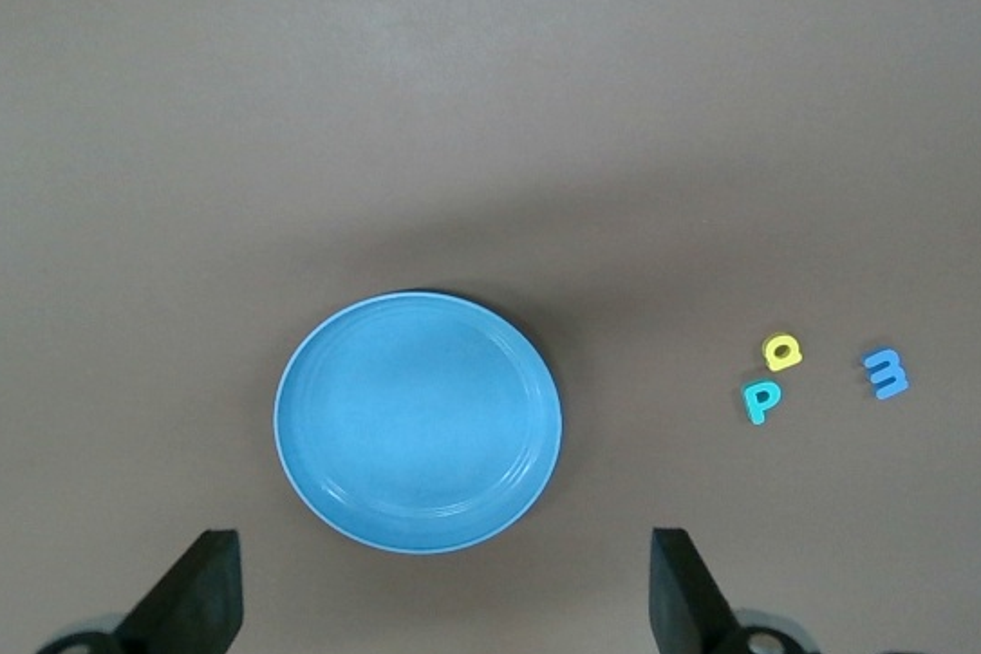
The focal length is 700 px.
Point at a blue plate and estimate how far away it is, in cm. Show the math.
Pixel: (420, 412)
Opposite edges: (275, 423), (560, 423)
Span in pixels = 560 - 275 = 285 px
True span: about 19.7 cm
Depth = focal length * true span / span in pixels = 700 * 19.7 / 285 = 48.4 cm
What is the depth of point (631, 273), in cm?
48.2
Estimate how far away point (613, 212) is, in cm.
47.1
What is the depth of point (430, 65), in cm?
44.5
